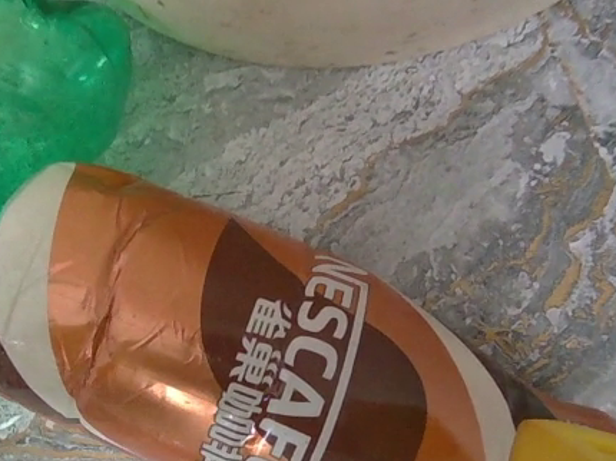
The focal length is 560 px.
If the photo were rotated 180 degrees, would the green bottle at column 0, row 82 be to the left or right of the brown bottle at column 225, row 351?
Right

Would a hand coming straight in from the left edge of the frame pass the green bottle at column 0, row 82's horizontal position before reaching the brown bottle at column 225, row 351's?
Yes

